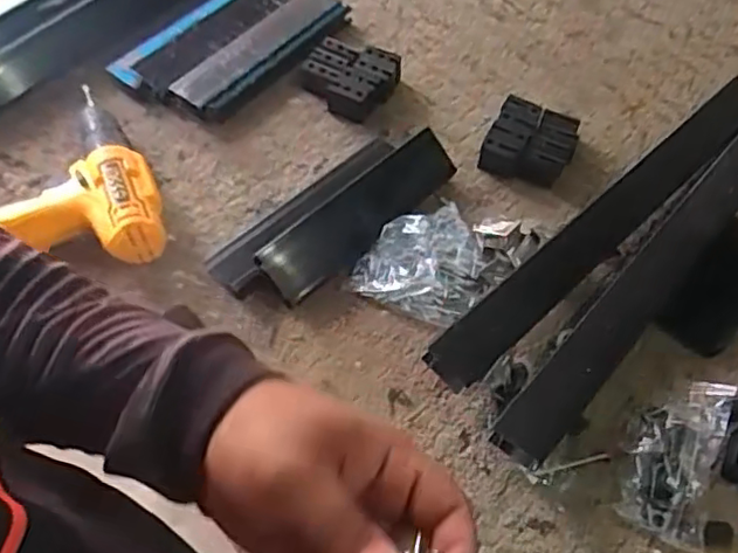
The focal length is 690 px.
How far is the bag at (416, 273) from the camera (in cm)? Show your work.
Edge pixels: (355, 266), (484, 265)
Actual span: about 12.6 cm
Span in pixels = sqrt((484 - 355)^2 + (266 - 265)^2) = 129 px
Depth = focal length * actual span / span in pixels = 690 * 12.6 / 129 = 67.4 cm
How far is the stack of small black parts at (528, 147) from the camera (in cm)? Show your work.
Edge pixels: (487, 130), (571, 161)
Actual span: about 9.7 cm
Span in pixels = sqrt((571 - 487)^2 + (161 - 130)^2) = 90 px
Depth = focal length * actual span / span in pixels = 690 * 9.7 / 90 = 74.4 cm
